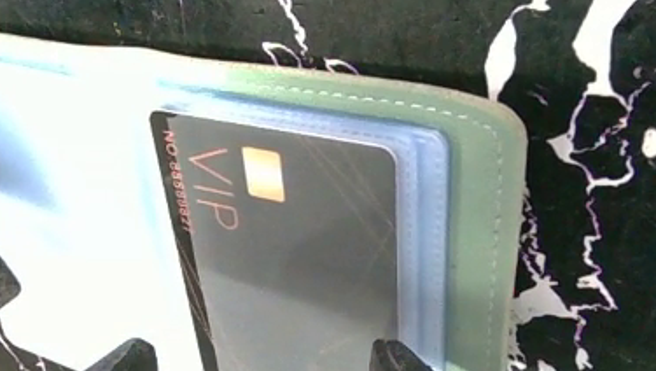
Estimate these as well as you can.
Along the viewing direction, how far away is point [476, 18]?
It's about 12.5cm away.
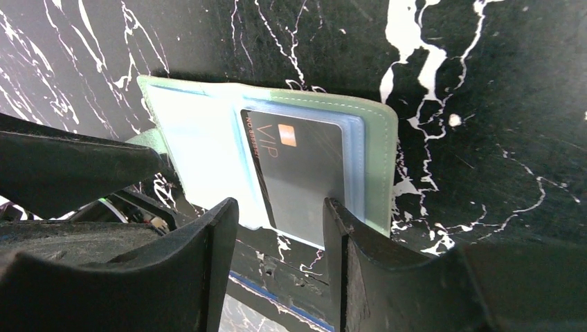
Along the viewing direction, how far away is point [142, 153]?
It's about 15.9cm away.
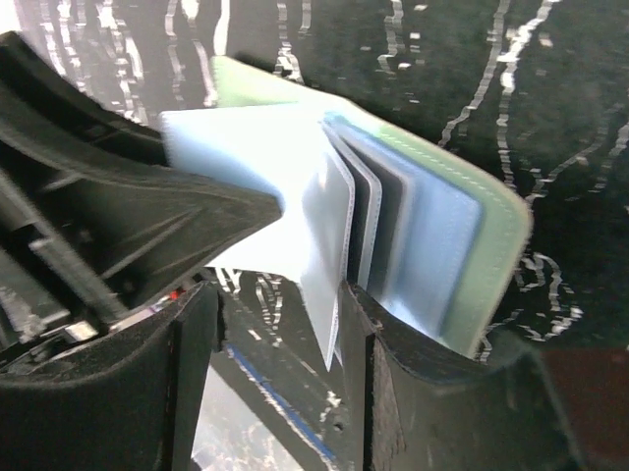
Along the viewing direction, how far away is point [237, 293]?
It's about 29.6cm away.
